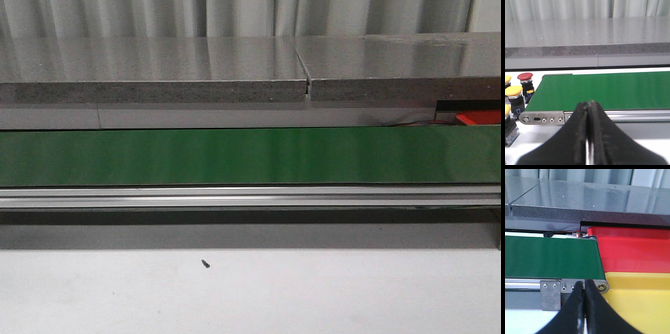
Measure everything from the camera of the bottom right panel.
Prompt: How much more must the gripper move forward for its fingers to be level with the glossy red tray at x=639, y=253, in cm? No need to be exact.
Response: approximately 38 cm

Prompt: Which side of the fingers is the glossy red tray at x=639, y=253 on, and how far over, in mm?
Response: right by 170 mm

